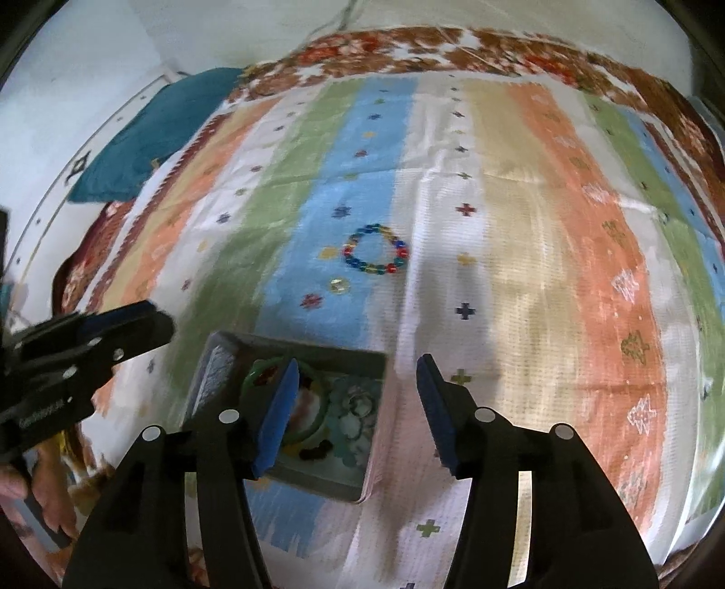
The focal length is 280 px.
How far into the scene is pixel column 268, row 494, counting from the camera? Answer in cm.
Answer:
17.8 centimetres.
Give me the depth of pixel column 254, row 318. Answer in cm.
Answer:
27.1 centimetres.
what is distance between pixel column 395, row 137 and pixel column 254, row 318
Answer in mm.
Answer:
318 millimetres.
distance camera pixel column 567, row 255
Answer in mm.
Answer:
223 millimetres.
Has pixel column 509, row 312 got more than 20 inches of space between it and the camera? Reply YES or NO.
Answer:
NO.
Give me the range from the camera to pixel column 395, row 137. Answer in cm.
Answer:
36.5 centimetres.
